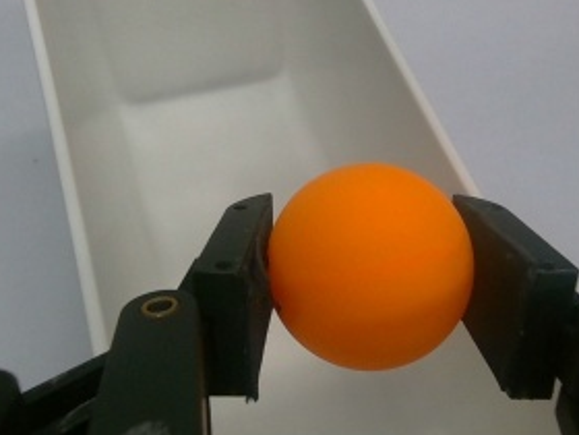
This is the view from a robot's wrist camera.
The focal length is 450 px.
What's the distance from my viewpoint to pixel (x=137, y=172) (inches)? Tell me briefly.

Maybe 8.6 in.

Give an estimate of the distance between pixel (x=271, y=433) and pixel (x=230, y=274). Give it in inches. Tell me briefly.

5.0 in

does the camera sit more than 15 in from the open white bin at (x=189, y=110)
(Y/N)

N.

nearer the camera? pixel (x=71, y=83) or pixel (x=385, y=384)
Tell me briefly.

I'd say pixel (x=71, y=83).

